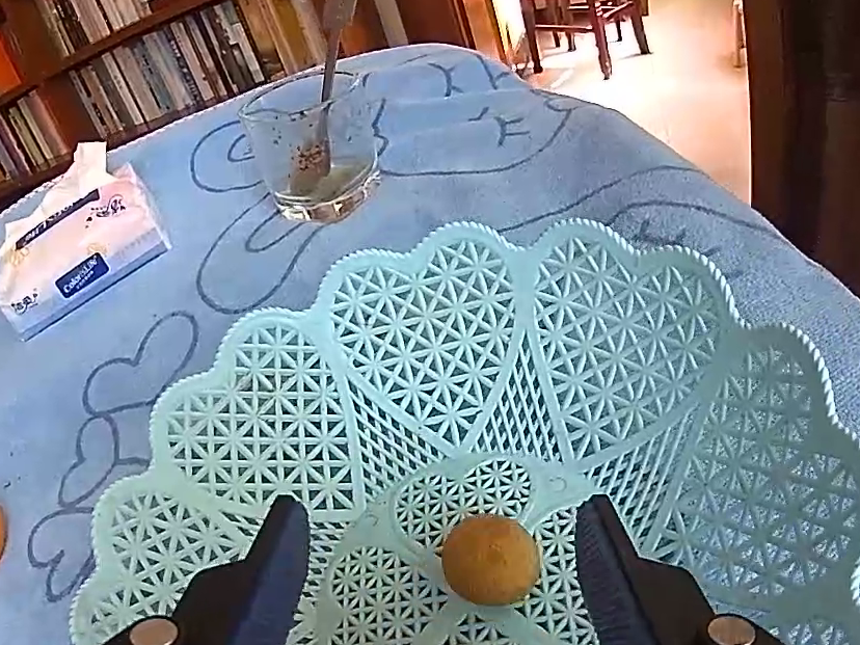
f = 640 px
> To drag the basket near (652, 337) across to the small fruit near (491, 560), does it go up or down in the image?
down
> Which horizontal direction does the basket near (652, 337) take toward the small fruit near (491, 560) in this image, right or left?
left
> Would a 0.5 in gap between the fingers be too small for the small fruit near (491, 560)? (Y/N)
Y
